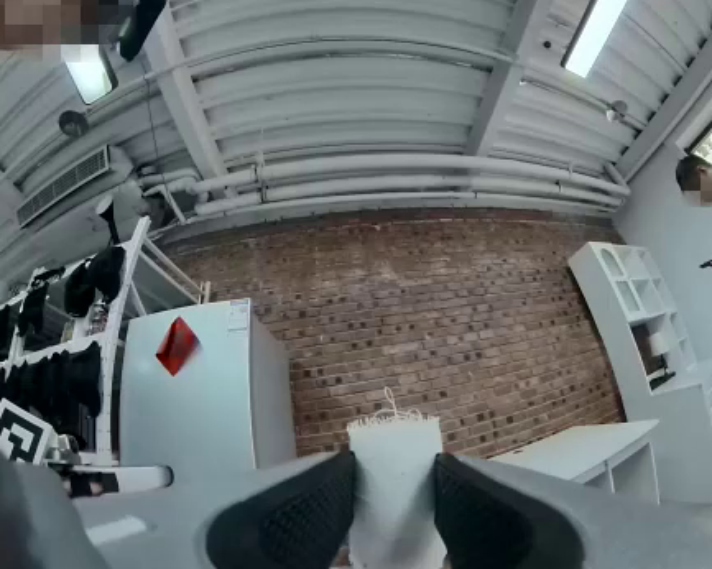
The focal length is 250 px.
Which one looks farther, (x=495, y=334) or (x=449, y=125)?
(x=449, y=125)

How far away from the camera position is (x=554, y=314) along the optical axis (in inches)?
54.42

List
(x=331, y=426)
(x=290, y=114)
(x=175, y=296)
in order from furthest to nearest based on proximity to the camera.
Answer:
(x=290, y=114)
(x=175, y=296)
(x=331, y=426)

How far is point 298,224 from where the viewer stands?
181.0 centimetres

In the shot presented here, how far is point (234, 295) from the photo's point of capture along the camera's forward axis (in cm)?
153.5

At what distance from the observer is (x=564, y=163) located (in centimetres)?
181.4

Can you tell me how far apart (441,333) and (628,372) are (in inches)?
52.54

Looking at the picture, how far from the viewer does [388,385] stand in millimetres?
1214

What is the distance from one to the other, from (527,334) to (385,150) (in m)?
1.653

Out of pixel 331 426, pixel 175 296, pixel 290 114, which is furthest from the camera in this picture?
pixel 290 114

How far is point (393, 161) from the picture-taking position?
4.927ft

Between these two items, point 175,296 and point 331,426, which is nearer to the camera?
point 331,426

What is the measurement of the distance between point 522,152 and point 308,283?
2.026 meters

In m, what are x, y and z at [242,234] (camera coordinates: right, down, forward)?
(-0.816, -0.374, 1.788)

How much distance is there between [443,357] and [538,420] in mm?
700

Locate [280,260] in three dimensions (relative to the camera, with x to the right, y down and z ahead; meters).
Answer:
(-0.493, -0.161, 1.649)

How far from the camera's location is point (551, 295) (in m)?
1.464

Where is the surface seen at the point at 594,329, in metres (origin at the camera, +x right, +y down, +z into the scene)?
(1.742, 0.257, 1.308)

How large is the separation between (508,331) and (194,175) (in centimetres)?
231.4

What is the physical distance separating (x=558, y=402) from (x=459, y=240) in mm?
1282

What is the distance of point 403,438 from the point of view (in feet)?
0.285

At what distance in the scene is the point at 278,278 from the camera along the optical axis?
1.579 m

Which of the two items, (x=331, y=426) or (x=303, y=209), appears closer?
(x=331, y=426)
